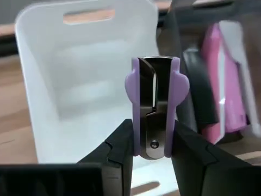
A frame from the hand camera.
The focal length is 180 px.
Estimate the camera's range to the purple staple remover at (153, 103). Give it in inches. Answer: Somewhere near 3.3 inches.
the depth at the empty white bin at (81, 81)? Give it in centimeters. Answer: Estimated at 23.8 centimeters.
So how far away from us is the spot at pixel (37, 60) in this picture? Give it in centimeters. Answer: The spot at pixel (37, 60) sits about 19.1 centimeters away.
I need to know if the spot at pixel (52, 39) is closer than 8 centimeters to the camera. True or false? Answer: false
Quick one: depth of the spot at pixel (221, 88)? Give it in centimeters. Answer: Somewhere near 23.1 centimeters.
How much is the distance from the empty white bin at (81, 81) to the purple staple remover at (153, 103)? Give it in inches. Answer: My estimate is 6.8 inches.
